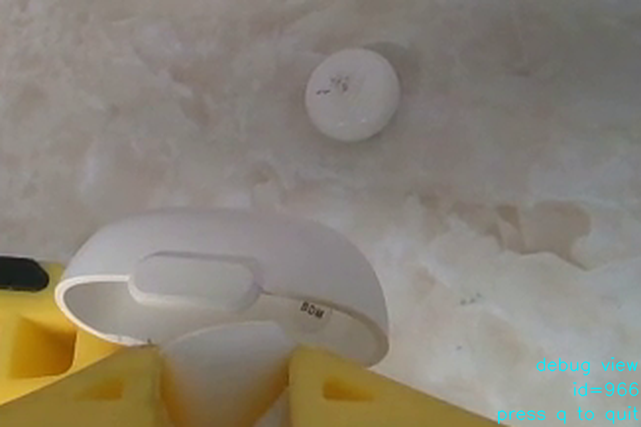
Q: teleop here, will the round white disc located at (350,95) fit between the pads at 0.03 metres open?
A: Nope.
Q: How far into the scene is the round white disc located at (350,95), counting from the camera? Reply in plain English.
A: The photo places the round white disc located at (350,95) at a depth of 0.39 metres.
